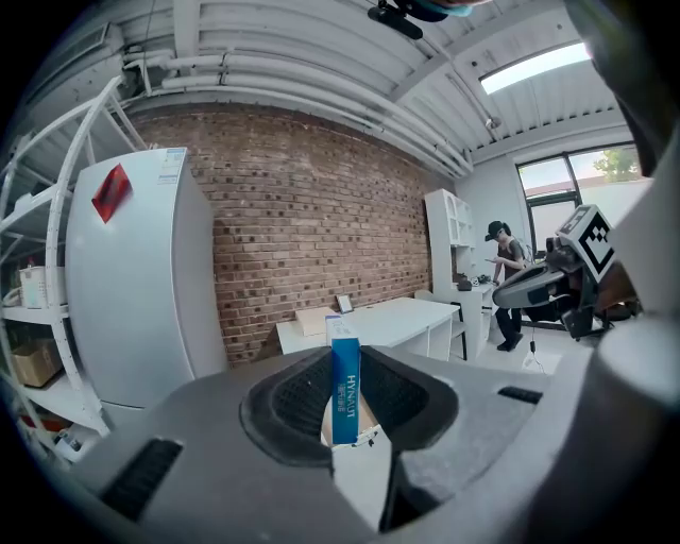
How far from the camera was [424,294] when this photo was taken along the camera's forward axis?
1629 mm

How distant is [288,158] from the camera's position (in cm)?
104.5

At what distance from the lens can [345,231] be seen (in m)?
1.288

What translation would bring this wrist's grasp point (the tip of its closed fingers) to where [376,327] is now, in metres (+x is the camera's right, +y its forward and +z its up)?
(0.186, 0.767, -0.275)

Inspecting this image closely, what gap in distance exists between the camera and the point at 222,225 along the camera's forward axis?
85.4 centimetres

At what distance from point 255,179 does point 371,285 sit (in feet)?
4.080

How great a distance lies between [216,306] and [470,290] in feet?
7.092

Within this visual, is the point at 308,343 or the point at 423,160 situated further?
the point at 423,160

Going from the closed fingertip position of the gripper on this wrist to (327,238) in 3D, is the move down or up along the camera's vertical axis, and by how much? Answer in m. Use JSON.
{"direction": "up", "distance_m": 0.300}

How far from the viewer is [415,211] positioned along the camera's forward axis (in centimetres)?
175.8

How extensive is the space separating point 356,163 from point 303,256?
3.388 feet

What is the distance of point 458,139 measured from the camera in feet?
5.693

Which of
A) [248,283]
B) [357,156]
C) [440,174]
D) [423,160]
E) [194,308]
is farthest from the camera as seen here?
[440,174]

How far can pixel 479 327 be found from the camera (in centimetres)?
127.8

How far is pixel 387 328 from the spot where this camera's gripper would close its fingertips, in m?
0.817

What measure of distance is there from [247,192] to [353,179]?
0.895 meters

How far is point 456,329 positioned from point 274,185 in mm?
1919

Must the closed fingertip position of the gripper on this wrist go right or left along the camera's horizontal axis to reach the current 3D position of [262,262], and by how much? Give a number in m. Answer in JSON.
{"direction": "left", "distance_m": 0.530}

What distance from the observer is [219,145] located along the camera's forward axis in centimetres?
79.1

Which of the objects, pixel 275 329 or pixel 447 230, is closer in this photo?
pixel 275 329

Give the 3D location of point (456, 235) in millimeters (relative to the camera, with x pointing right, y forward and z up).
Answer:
(1356, 1661, 423)

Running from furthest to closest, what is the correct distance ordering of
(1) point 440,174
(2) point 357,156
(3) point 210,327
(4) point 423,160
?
1. (1) point 440,174
2. (4) point 423,160
3. (2) point 357,156
4. (3) point 210,327

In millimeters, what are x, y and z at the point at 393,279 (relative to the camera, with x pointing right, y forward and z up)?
(505, 1548, -93)

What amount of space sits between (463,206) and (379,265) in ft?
5.594

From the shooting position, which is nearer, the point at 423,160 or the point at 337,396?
the point at 337,396

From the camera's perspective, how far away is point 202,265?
60.1 centimetres

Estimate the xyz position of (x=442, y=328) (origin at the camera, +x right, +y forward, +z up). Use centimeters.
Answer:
(79.2, 111.3, -46.4)
